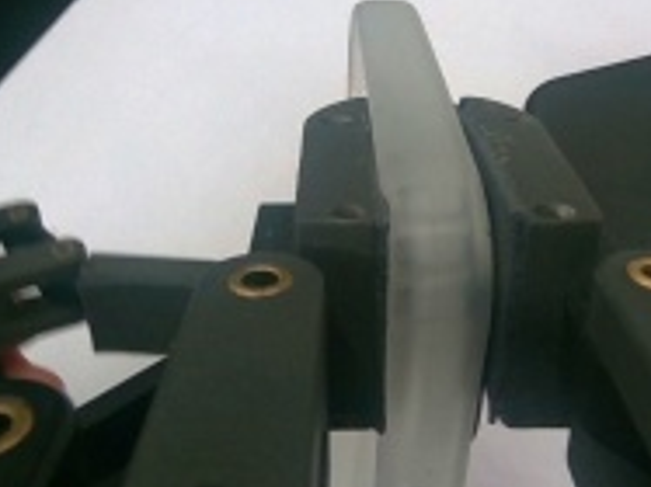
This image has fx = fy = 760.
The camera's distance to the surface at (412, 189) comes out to 8.9 cm.
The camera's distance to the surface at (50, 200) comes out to 38.5 cm.
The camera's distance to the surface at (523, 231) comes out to 7.9 cm.
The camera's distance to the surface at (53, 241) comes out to 17.8 cm.
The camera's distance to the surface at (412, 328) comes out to 8.5 cm.
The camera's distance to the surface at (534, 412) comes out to 8.8 cm.
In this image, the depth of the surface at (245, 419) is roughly 5.9 cm.
